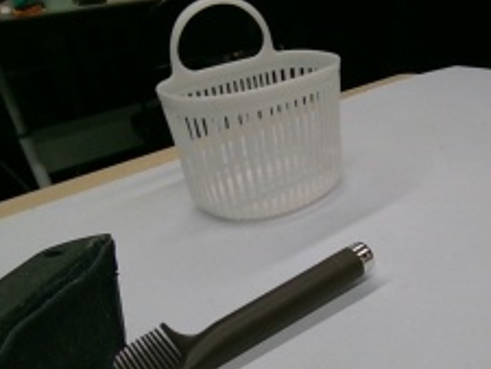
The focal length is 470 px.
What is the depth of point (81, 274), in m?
0.078
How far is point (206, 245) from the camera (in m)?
0.320
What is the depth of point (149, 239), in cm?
33.3
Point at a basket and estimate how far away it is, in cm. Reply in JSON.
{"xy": [252, 108], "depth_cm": 29.4}
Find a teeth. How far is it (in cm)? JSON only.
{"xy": [149, 359], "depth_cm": 21.5}
